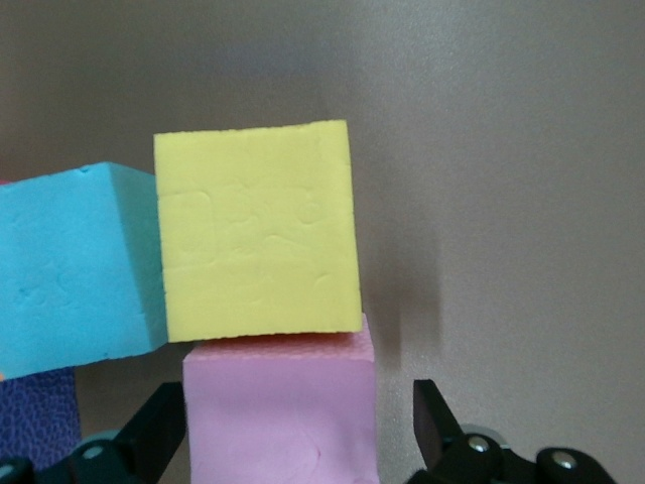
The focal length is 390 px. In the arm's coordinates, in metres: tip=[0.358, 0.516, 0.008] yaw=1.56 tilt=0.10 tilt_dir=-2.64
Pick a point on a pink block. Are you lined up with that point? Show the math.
Pink block: pixel (279, 413)
Where the gripper would land: (299, 385)
Offset right in the picture ≈ 0.000 m
Offset up in the picture ≈ 0.010 m (measured parallel to the ground, though from here the point appears below the landing spot)
Picture right, in the arm's axes = (cos(yaw), sin(yaw)) = (cos(1.56), sin(1.56)) = (0.011, 1.000)
Picture up, in the arm's axes = (-sin(yaw), cos(yaw)) = (-1.000, 0.011)
Move = offset right · picture right + offset up · picture up = 0.000 · (0.011, 1.000) + 0.010 · (-1.000, 0.011) = (-0.010, 0.000) m
Target = tip + move = (0.358, 0.516) + (-0.010, 0.000) = (0.348, 0.516) m
Length of the move = √((-0.010)² + 0.000²) = 0.010 m
Lined up (within 0.02 m)? 0.010 < 0.02, so yes
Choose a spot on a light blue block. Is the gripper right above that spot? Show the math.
Light blue block: pixel (76, 268)
Where the gripper would land: (299, 385)
Offset right in the picture ≈ -0.064 m
Offset up in the picture ≈ 0.053 m
Picture right, in the arm's axes = (cos(yaw), sin(yaw)) = (cos(1.56), sin(1.56)) = (0.011, 1.000)
Picture up, in the arm's axes = (-sin(yaw), cos(yaw)) = (-1.000, 0.011)
Move = offset right · picture right + offset up · picture up = -0.064 · (0.011, 1.000) + 0.053 · (-1.000, 0.011) = (-0.054, -0.063) m
Target = tip + move = (0.358, 0.516) + (-0.054, -0.063) = (0.304, 0.453) m
Length of the move = √((-0.054)² + (-0.063)²) = 0.083 m
Lined up (within 0.02 m)? 0.083 ≥ 0.02, so no
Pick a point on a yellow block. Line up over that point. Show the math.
Yellow block: pixel (258, 232)
Where the gripper would land: (299, 385)
Offset right in the picture ≈ -0.006 m
Offset up in the picture ≈ 0.064 m
Picture right, in the arm's axes = (cos(yaw), sin(yaw)) = (cos(1.56), sin(1.56)) = (0.011, 1.000)
Picture up, in the arm's axes = (-sin(yaw), cos(yaw)) = (-1.000, 0.011)
Move = offset right · picture right + offset up · picture up = -0.006 · (0.011, 1.000) + 0.064 · (-1.000, 0.011) = (-0.064, -0.005) m
Target = tip + move = (0.358, 0.516) + (-0.064, -0.005) = (0.294, 0.511) m
Length of the move = √((-0.064)² + (-0.005)²) = 0.064 m
Lined up before the move (within 0.02 m)? 0.064 ≥ 0.02, so no
